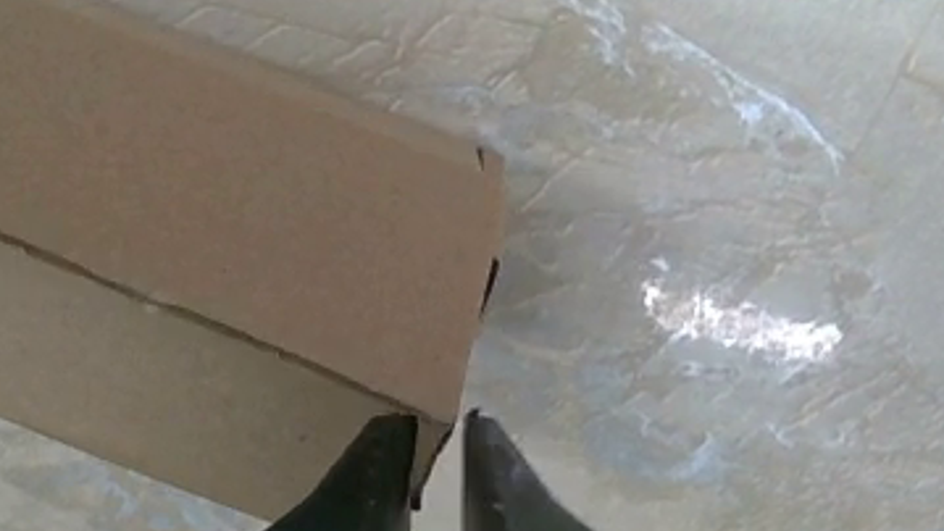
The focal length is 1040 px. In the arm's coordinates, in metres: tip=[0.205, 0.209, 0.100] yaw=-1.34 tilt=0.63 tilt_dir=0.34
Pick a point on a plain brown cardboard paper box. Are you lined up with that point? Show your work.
Plain brown cardboard paper box: at (80, 219)
Going straight down, the gripper lands at: (431, 437)
Gap right in the picture ≈ -0.050 m
Gap up in the picture ≈ 0.031 m
Picture right, in the arm's axes = (cos(yaw), sin(yaw)) = (cos(-1.34), sin(-1.34)) = (0.229, -0.973)
Picture up, in the arm's axes = (-sin(yaw), cos(yaw)) = (0.973, 0.229)
Move = gap right × picture right + gap up × picture up = -0.050 × (0.229, -0.973) + 0.031 × (0.973, 0.229) = (0.019, 0.056) m
Target = tip + move = (0.205, 0.209) + (0.019, 0.056) = (0.224, 0.265) m
Distance to move = √(0.019² + 0.056²) = 0.059 m
Lined up (within 0.02 m)? 0.059 ≥ 0.02, so no
